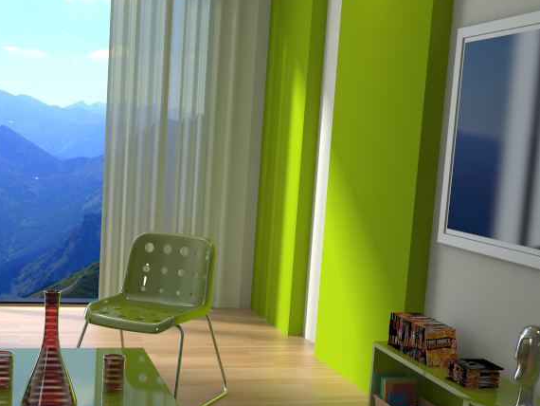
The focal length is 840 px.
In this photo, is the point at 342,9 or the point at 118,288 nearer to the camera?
the point at 342,9

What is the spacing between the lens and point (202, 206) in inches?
237

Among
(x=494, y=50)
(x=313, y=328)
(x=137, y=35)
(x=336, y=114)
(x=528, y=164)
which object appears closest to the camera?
(x=528, y=164)

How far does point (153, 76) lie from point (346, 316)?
90.9 inches

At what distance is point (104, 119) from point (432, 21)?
8598 mm

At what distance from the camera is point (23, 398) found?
8.09ft

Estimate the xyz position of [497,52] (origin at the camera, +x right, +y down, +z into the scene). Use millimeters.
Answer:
(906, -594, 3395)

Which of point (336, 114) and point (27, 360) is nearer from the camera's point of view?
point (27, 360)

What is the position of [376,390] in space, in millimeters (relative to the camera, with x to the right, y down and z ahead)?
(484, 848, 3762)

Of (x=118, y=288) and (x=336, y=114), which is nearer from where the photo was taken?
(x=336, y=114)

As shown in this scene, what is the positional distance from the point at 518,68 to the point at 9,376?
7.13 ft

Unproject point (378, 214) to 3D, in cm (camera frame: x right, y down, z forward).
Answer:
(54, 6, 421)

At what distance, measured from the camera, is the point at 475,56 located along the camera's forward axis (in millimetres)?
3560

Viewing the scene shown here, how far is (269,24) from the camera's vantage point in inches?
242

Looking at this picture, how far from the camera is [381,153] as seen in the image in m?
4.22

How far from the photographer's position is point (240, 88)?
6002 millimetres

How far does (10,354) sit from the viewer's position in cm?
282

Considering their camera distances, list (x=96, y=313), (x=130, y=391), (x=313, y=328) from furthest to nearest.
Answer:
1. (x=313, y=328)
2. (x=96, y=313)
3. (x=130, y=391)

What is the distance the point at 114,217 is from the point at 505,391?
134 inches

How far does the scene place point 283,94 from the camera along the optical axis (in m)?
5.76

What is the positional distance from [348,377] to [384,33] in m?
1.79

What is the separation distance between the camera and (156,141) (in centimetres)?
585

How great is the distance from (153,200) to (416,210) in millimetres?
2502
